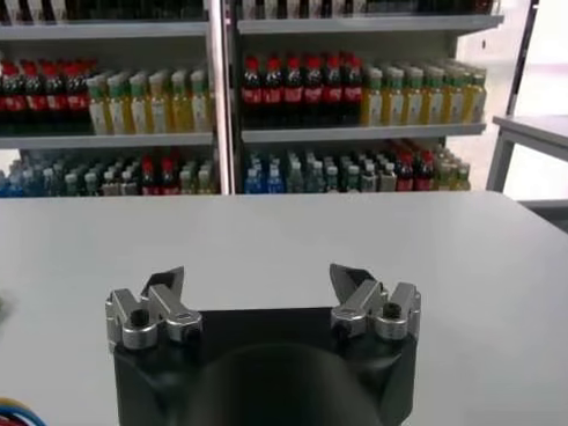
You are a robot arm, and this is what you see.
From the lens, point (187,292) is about 37.7 cm away.
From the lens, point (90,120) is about 136.4 cm away.
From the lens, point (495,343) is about 32.0 cm away.
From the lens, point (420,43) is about 161.7 cm away.
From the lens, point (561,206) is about 223.6 cm away.
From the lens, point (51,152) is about 158.0 cm away.
